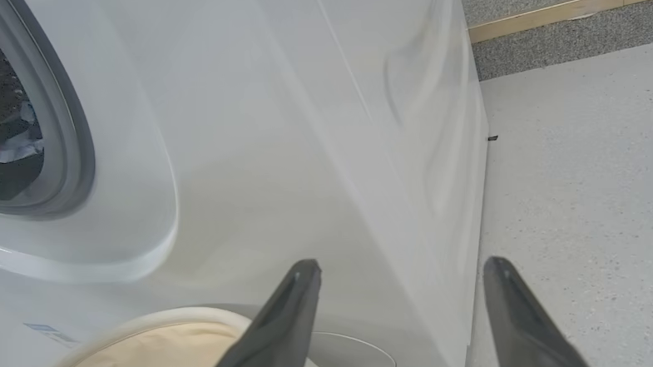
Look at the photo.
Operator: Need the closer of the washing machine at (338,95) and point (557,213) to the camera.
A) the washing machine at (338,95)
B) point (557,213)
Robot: A
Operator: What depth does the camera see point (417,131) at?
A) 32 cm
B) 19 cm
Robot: A
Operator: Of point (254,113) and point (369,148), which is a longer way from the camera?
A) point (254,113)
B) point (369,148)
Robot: B
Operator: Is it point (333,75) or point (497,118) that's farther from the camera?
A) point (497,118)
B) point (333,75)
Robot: A
